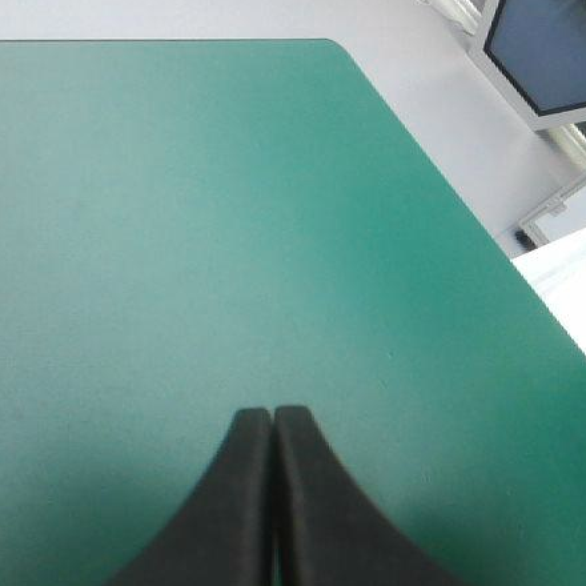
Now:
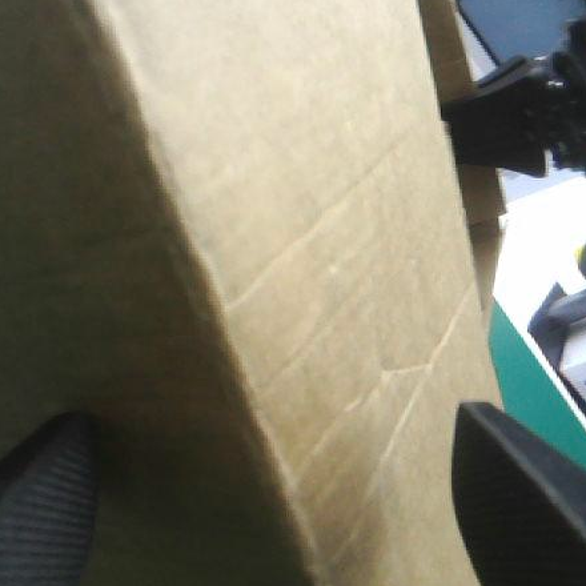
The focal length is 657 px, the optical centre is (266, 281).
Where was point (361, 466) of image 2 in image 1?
moved
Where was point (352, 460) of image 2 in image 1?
moved
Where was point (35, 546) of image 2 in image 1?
on the gripper
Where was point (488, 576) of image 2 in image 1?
on the gripper
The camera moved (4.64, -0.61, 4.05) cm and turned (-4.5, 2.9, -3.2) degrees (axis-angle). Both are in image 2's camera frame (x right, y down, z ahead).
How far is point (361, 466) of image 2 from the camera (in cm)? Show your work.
Match in image 1: it moved, so can't triangulate
Depth ≈ 14.0 cm
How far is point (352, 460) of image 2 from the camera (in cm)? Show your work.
Match in image 1: it moved, so can't triangulate
Depth ≈ 13.7 cm
